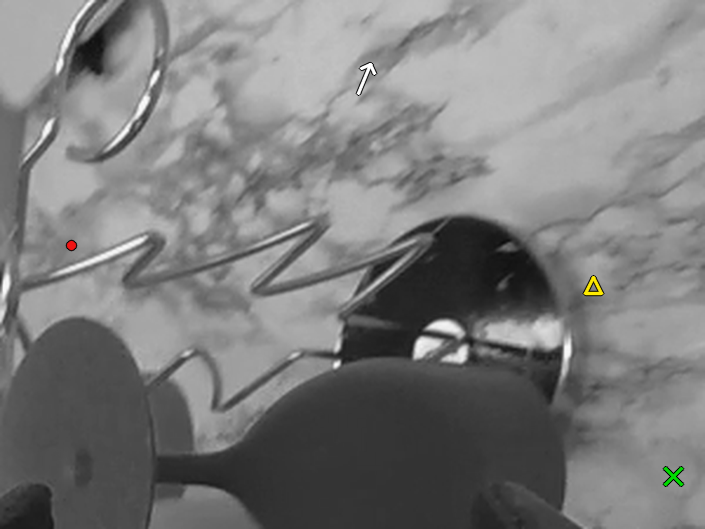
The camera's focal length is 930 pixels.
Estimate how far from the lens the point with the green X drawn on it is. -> The camera is 43 cm from the point with the green X drawn on it.
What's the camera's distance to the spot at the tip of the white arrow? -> Approximately 61 cm.
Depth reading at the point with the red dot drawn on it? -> Approximately 82 cm.
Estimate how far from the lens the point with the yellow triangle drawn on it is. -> The camera is 48 cm from the point with the yellow triangle drawn on it.
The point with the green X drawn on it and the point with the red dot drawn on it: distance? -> Approximately 57 cm.
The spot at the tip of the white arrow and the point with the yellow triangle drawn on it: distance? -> About 22 cm.
